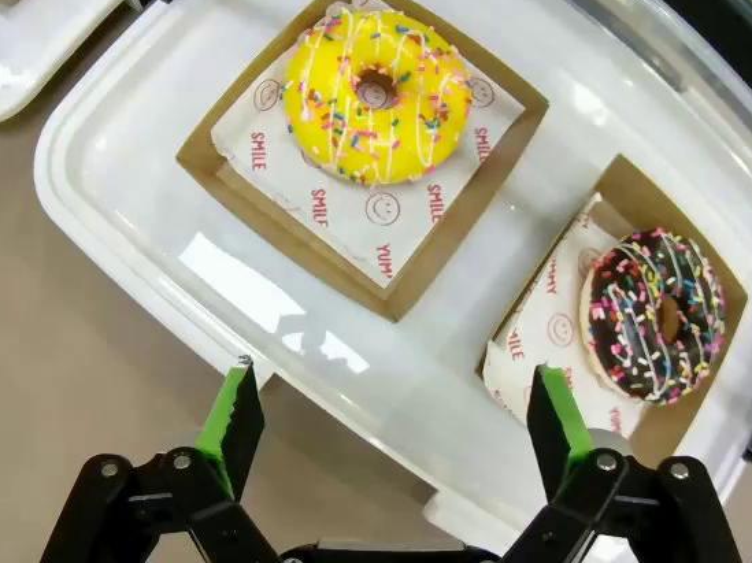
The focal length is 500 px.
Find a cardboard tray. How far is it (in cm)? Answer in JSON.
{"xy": [200, 159], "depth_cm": 22.8}
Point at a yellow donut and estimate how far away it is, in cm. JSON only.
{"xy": [395, 144], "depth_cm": 22.8}
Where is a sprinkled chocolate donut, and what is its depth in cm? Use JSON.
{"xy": [651, 299], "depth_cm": 22.3}
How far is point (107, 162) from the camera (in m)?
0.24
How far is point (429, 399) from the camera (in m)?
0.24
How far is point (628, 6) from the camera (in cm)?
26.4
